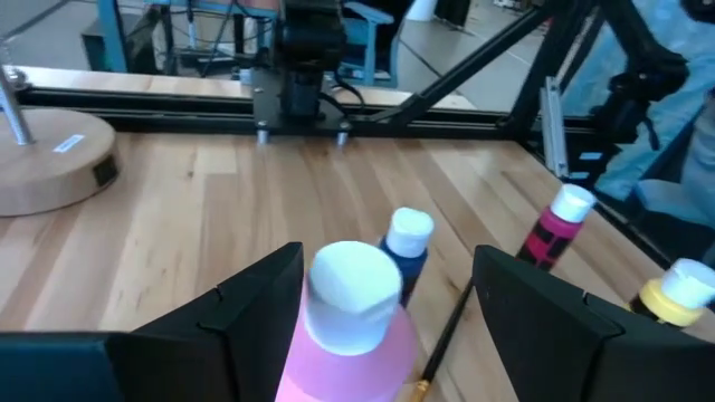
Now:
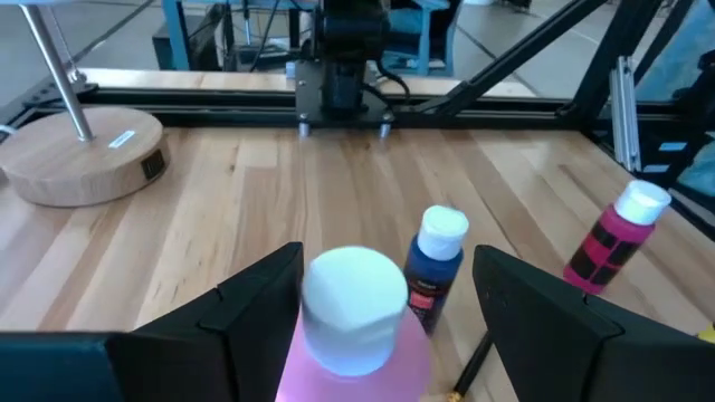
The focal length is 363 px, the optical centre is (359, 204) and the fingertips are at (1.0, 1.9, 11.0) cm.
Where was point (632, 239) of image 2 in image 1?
[566, 235]
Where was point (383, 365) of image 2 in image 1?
[379, 345]
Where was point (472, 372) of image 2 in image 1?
[436, 361]
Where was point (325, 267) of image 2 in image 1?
[331, 258]
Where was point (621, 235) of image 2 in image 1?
[557, 231]
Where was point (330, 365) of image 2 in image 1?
[332, 347]
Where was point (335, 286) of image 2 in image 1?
[341, 274]
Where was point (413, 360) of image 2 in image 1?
[402, 342]
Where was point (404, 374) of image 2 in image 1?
[395, 354]
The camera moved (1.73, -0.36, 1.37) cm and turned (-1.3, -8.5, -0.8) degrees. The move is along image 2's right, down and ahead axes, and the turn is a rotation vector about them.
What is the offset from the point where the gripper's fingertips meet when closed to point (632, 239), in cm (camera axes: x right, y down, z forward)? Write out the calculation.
Match in image 1: (566, 235)
Lens distortion: small, but the shift is too small to rely on once the turn is undone
Estimated depth ~ 26.1 cm
Right of the camera ~ 19.9 cm
Down from the camera ~ 2.6 cm
Offset = (right, down, depth) - fingertips = (19.9, 2.6, 26.1) - (1.0, 1.9, 11.0) = (18.9, 0.7, 15.1) cm
Between the fingers? no
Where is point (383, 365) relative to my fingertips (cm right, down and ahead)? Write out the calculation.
Match in image 1: (379, 345)
Lens distortion: small
Without the rotation = (379, 345) rotated by (1.3, 8.5, 0.8) degrees = (431, 339)
Parallax in x = 431 - 383 = 48 px
Pixels from centre = 431 - 359 = 72 px
Depth = (focal length * move right - pixels from centre * move ahead) / parallax = (363 * 1.73 - 72 * 1.37) / 48 = (627.99 - 98.64) / 48 = 529.35 / 48 = 11.0 cm
Right of the camera = (x - centre x) * depth / focal length = (383 - 359) * 11.0 / 363 = 0.7 cm
Down from the camera = (y - centre y) * depth / focal length = (365 - 204) * 11.0 / 363 = 4.9 cm
Offset = (right, down, depth) - fingertips = (0.7, 4.9, 11.0) - (1.0, 1.9, 11.0) = (-0.3, 3.0, 0.0) cm
Between the fingers? no
